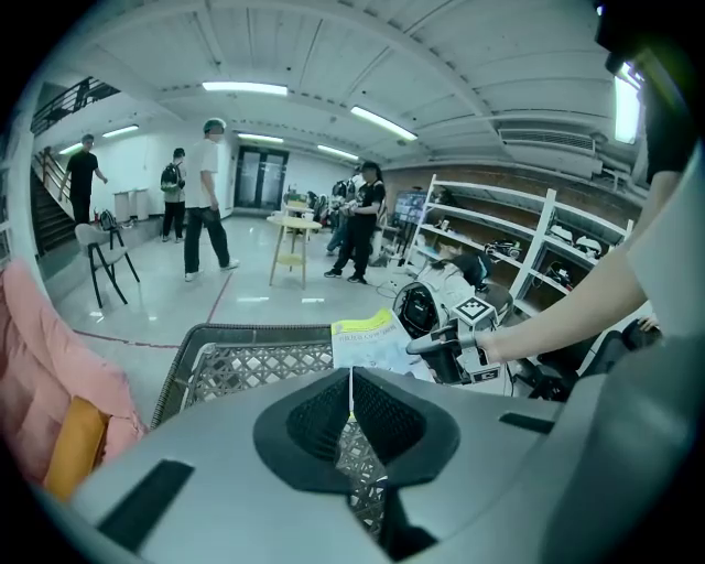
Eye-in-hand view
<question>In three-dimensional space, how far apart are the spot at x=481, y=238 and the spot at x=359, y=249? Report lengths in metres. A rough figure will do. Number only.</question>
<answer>2.2</answer>
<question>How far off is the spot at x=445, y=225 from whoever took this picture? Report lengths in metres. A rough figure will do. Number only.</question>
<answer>2.6</answer>
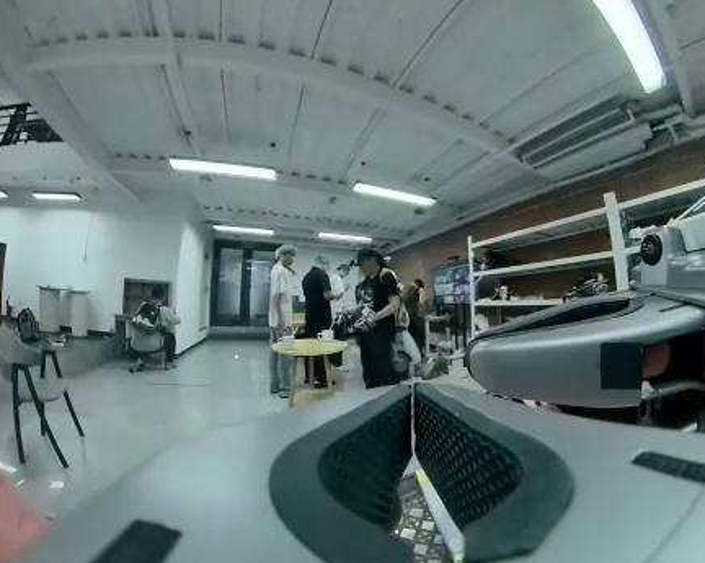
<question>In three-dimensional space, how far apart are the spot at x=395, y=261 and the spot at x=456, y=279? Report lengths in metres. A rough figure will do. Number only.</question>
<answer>3.0</answer>
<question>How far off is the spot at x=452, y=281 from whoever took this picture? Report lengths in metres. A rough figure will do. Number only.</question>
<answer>4.0</answer>
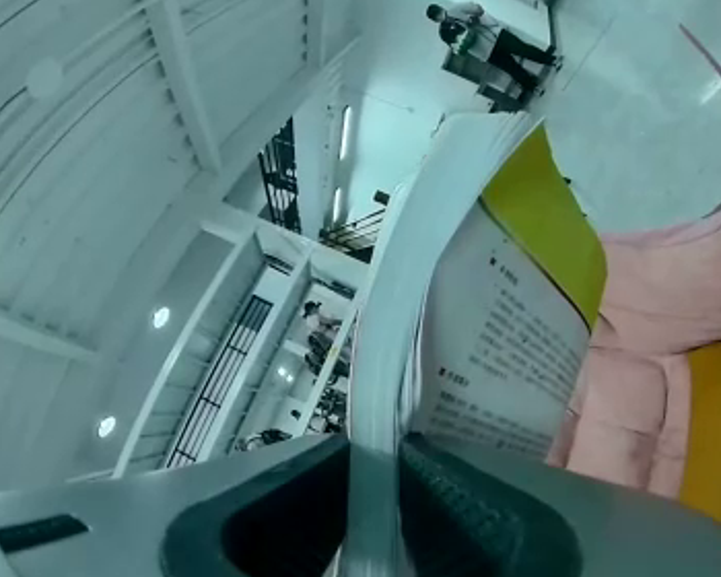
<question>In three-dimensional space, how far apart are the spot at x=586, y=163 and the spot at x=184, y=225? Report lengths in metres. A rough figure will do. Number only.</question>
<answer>3.3</answer>
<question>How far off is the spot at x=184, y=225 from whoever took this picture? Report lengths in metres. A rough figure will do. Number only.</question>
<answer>2.6</answer>
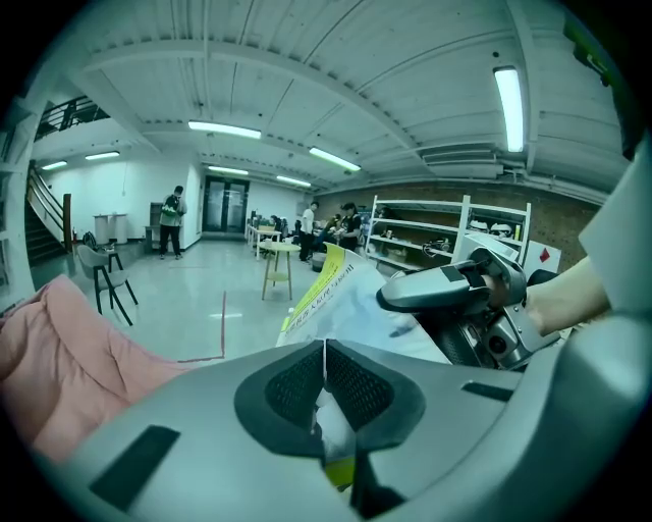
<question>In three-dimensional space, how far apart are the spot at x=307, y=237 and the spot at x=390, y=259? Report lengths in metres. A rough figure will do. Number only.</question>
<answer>2.2</answer>
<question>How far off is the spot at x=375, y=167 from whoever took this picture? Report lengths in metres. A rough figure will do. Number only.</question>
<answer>3.8</answer>
